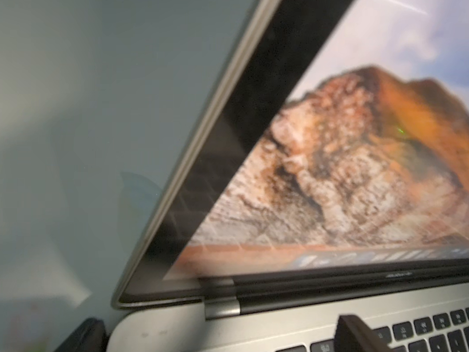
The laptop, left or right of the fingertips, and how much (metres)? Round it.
Right 0.04 m

